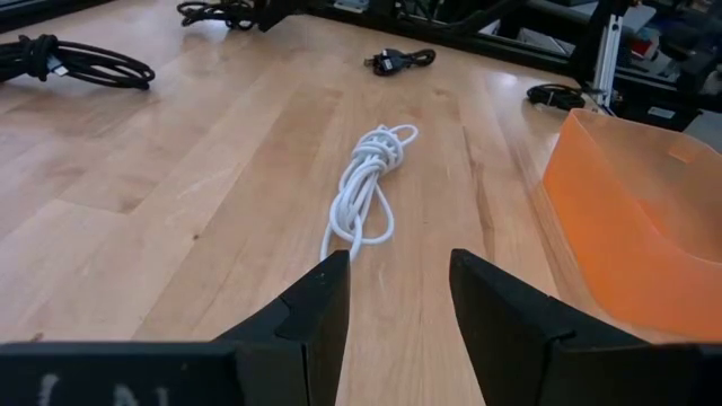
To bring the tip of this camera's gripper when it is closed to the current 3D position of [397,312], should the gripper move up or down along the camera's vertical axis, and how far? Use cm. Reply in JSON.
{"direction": "down", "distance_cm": 4.2}

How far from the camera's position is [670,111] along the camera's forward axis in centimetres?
64.0

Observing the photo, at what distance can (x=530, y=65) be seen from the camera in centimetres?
63.4

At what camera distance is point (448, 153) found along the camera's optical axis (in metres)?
0.355

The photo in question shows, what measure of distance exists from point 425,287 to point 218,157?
7.28 inches

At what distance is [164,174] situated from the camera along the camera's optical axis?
25.8 centimetres

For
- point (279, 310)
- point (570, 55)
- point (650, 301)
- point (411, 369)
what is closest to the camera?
point (279, 310)

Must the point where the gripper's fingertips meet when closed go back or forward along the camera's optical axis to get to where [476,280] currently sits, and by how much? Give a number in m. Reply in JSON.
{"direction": "back", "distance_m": 0.026}

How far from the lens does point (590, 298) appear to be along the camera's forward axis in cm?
24.6

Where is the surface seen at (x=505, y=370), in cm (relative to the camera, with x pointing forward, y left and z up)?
(7.2, -2.8, -3.2)

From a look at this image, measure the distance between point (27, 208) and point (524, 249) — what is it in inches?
12.82

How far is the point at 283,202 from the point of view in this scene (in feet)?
0.854

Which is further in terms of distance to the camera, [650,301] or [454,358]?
[650,301]

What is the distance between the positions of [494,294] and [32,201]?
27.1 centimetres

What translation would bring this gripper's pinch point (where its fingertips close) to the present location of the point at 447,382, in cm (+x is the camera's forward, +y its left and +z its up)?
(7.4, -3.2, -7.0)

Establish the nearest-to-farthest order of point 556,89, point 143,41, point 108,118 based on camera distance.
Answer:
point 108,118, point 143,41, point 556,89

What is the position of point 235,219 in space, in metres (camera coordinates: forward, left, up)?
(0.240, 0.085, -0.008)

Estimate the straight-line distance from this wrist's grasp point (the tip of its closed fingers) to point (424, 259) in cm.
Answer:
13.9

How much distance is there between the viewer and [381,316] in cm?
20.6

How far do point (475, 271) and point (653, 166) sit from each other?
346 mm

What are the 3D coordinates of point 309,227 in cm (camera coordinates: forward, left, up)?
(24.7, 3.7, -1.4)

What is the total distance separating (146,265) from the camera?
0.661 ft

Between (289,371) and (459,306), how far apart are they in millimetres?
58

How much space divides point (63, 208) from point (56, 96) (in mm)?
148

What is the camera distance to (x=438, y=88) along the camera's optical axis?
0.477 meters

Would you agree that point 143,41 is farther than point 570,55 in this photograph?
No

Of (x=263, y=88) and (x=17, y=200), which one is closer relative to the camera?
(x=17, y=200)
